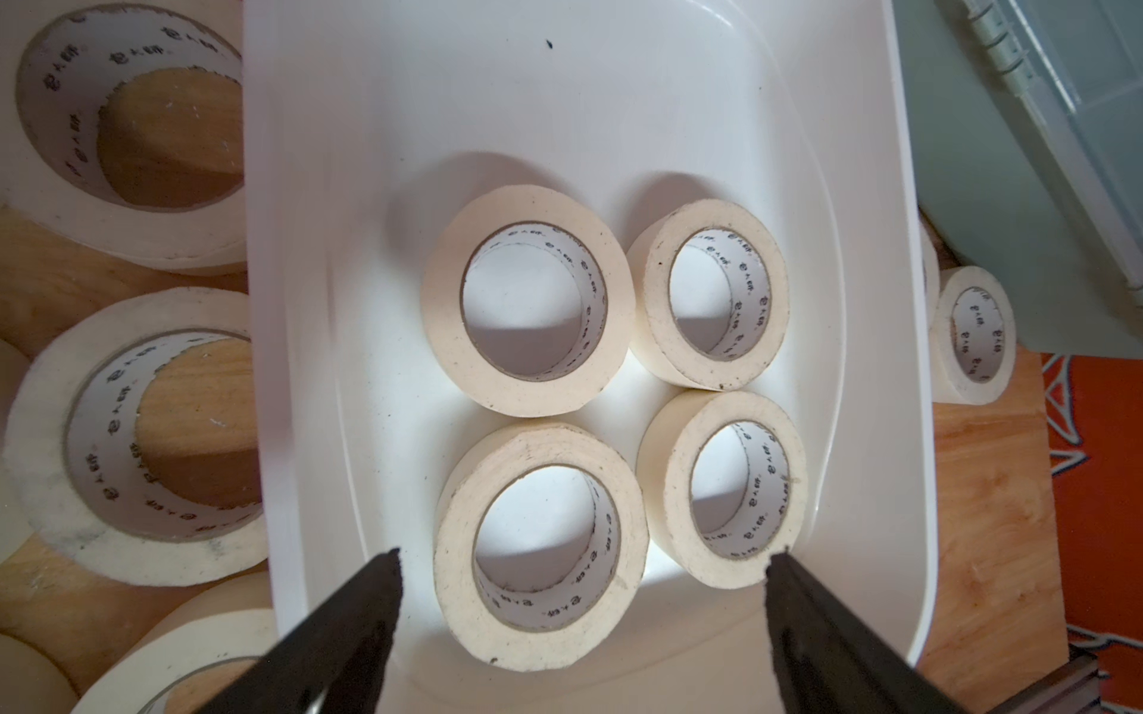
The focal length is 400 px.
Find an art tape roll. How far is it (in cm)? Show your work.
Location: (101, 509)
Edge pixels: (119, 303), (142, 584)
Apparent size = sqrt((142 - 119)^2 + (584 - 303)^2) = 282 px
Real size: about 10.3 cm
Distance = focal length * real size / apparent size = 400 * 10.3 / 282 = 14.6 cm
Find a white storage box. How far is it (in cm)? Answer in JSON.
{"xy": [645, 105], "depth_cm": 27.9}
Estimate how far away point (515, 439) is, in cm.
20.5
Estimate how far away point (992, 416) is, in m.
0.410
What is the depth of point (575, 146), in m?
0.260
